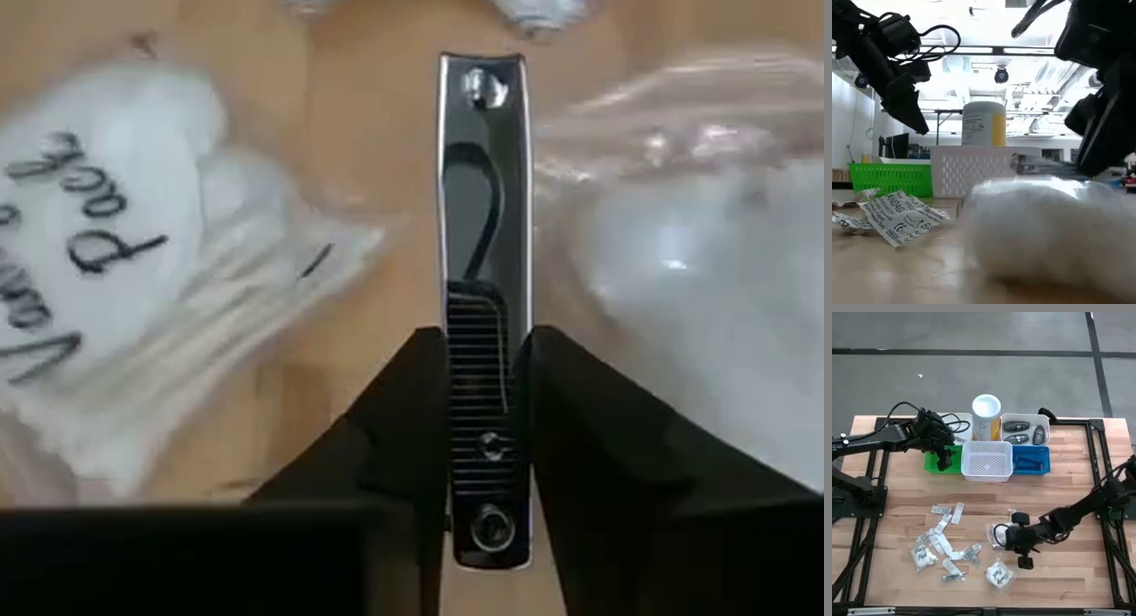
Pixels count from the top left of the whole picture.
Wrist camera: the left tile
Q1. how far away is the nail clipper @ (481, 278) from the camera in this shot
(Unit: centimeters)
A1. 10.3

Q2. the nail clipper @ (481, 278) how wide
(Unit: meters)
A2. 0.013

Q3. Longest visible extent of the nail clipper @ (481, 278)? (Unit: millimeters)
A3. 75

